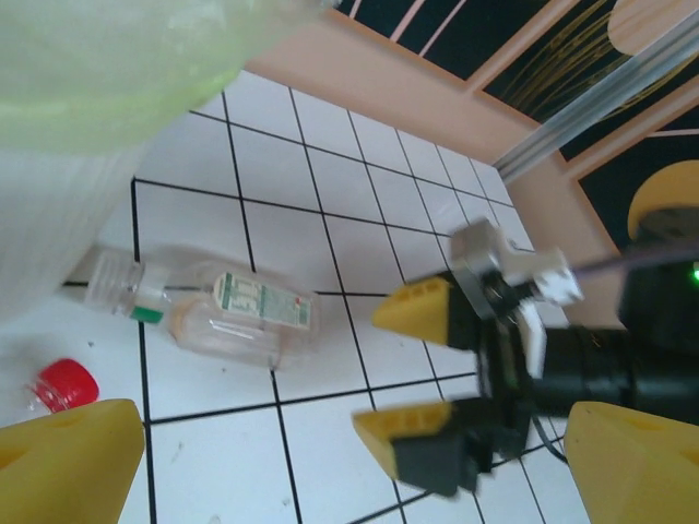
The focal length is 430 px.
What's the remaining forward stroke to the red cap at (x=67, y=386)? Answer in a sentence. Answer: Along the gripper's pointing direction, the red cap at (x=67, y=386) lies ahead of the fingertips by 0.105 m.
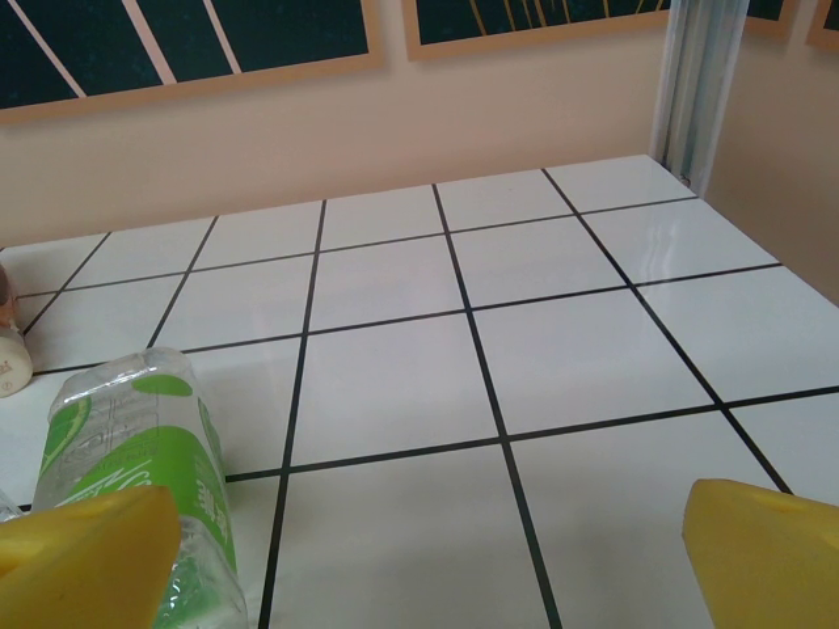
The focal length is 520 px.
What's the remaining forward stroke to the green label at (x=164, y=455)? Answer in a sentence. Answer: Along the gripper's pointing direction, the green label at (x=164, y=455) lies ahead of the fingertips by 0.067 m.
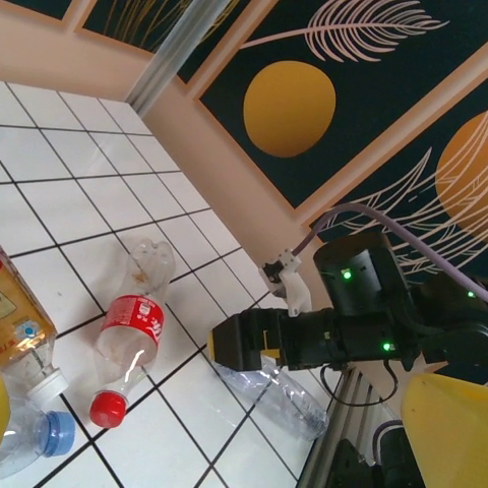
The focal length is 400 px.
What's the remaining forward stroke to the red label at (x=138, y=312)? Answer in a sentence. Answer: Along the gripper's pointing direction, the red label at (x=138, y=312) lies ahead of the fingertips by 0.265 m.
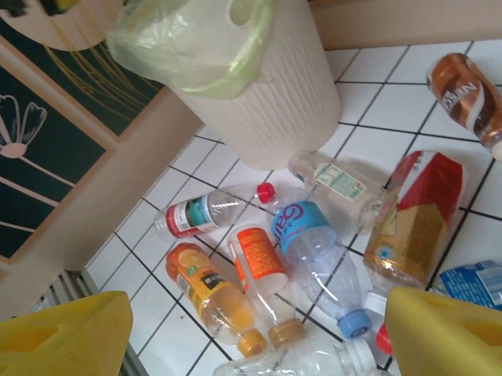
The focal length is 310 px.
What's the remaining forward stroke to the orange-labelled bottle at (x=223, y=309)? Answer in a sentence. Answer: Along the gripper's pointing direction, the orange-labelled bottle at (x=223, y=309) lies ahead of the fingertips by 0.213 m.
